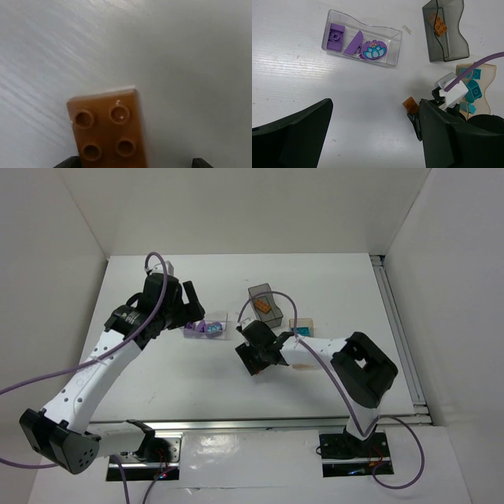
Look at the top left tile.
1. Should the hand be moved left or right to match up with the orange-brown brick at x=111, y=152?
left
